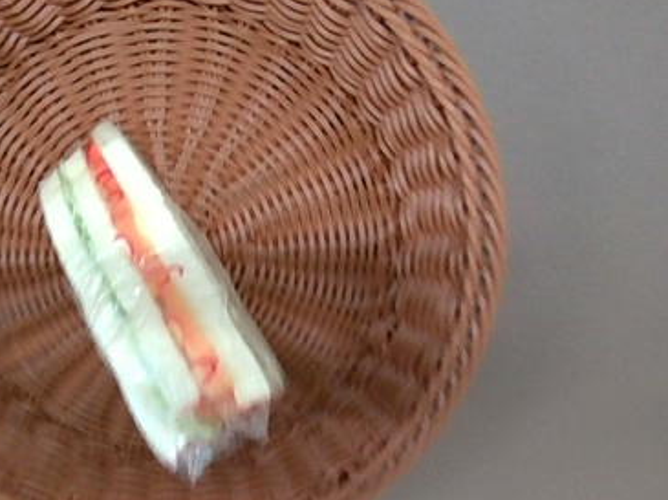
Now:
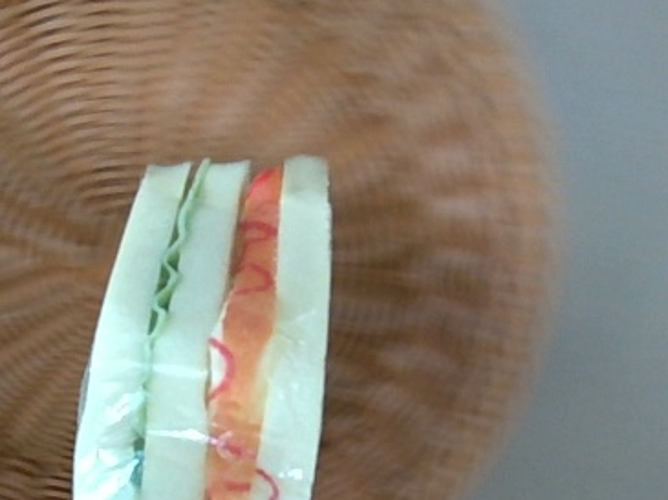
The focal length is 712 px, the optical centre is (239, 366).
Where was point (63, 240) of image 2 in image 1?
hidden
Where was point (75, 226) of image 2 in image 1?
hidden
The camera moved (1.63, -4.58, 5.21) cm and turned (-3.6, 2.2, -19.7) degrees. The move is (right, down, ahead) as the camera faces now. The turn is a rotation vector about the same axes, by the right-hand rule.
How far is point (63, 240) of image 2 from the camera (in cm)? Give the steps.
In image 1: hidden, so can't triangulate
Depth ≈ 28.7 cm
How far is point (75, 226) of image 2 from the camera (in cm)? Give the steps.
In image 1: hidden, so can't triangulate
Depth ≈ 28.4 cm
